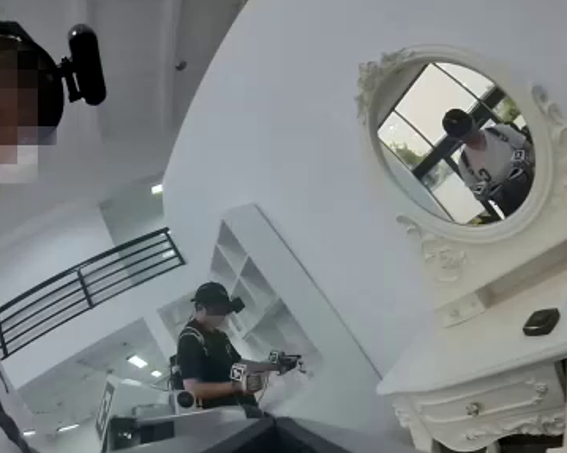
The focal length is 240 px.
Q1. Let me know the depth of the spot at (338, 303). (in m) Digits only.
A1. 1.274

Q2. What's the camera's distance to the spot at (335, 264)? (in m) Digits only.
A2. 1.225

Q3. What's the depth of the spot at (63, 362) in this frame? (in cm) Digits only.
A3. 201.4

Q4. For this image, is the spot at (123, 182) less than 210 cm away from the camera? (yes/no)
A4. No

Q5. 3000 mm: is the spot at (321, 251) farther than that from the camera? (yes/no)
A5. No

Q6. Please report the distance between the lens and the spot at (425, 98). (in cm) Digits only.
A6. 72.6

